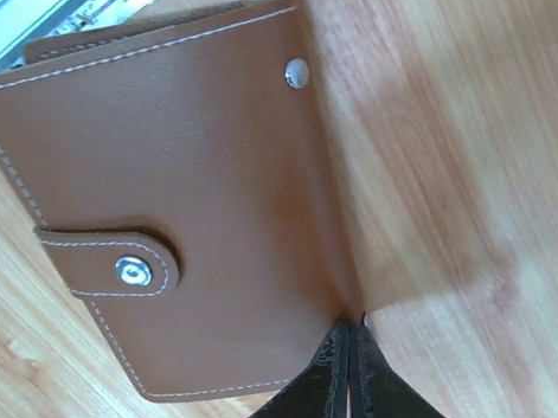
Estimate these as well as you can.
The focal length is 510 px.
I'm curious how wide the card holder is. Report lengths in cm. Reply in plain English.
That'd be about 7.8 cm.
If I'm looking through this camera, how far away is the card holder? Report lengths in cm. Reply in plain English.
Close to 12.5 cm.
